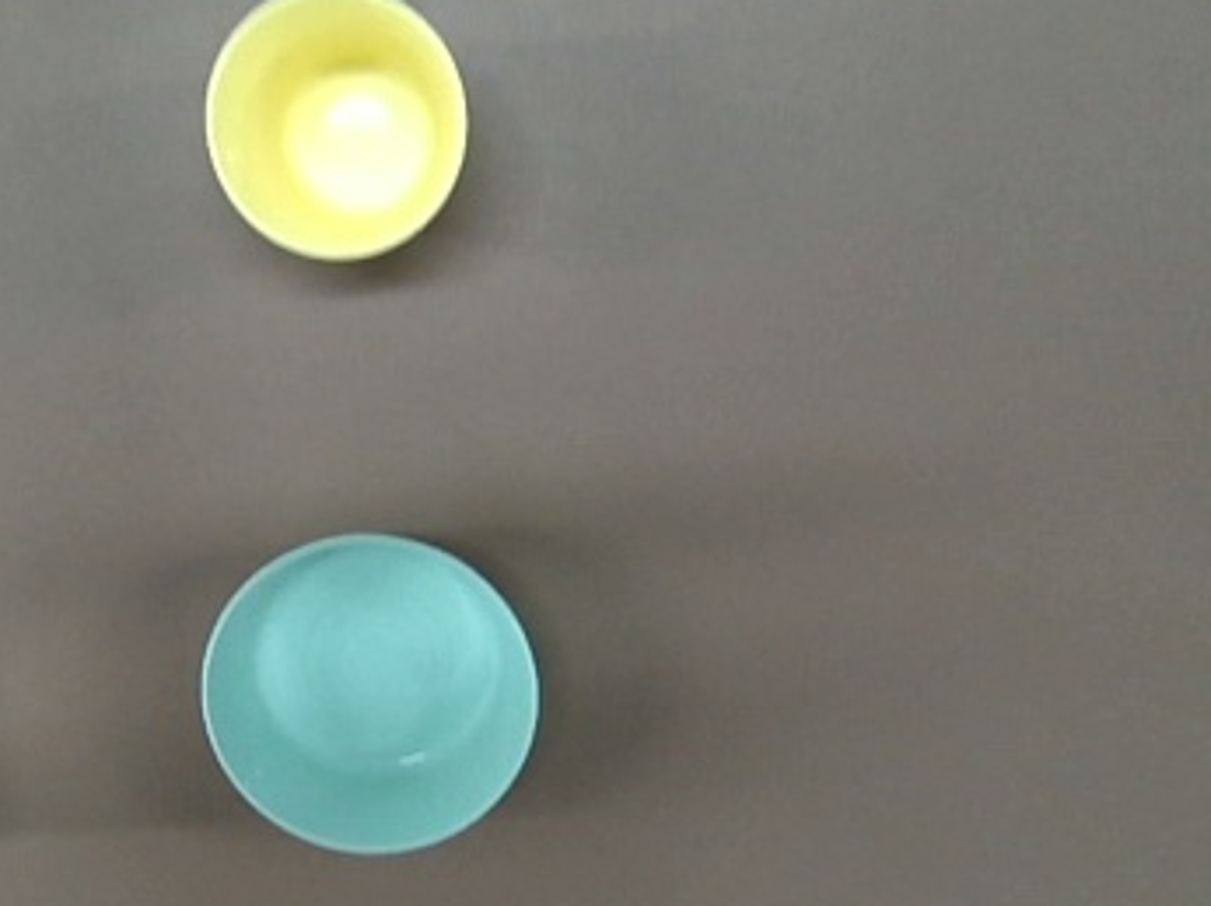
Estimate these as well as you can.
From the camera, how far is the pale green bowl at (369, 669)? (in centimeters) 52.7 centimeters
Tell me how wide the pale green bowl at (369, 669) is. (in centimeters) 12.2 centimeters
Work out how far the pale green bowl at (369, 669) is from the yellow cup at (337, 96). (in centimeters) 21.0 centimeters
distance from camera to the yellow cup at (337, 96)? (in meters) 0.463 meters
